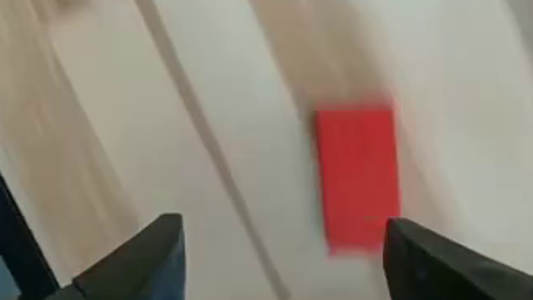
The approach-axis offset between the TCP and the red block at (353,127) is 11.2 cm.
